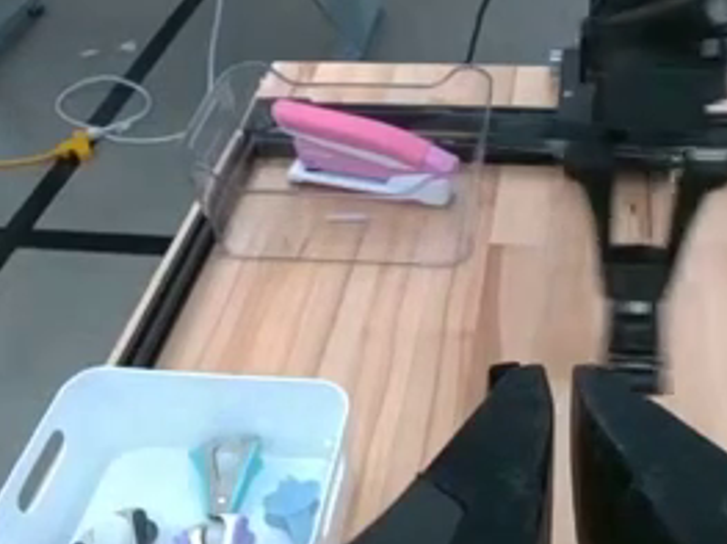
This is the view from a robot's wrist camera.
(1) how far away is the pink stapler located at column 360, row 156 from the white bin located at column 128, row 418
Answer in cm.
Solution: approx 31.7 cm
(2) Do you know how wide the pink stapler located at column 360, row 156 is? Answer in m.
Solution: Probably around 0.068 m.
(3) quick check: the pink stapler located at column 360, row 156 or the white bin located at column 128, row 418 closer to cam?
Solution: The white bin is nearer.
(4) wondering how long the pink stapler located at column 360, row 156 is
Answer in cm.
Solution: Approximately 15.3 cm.
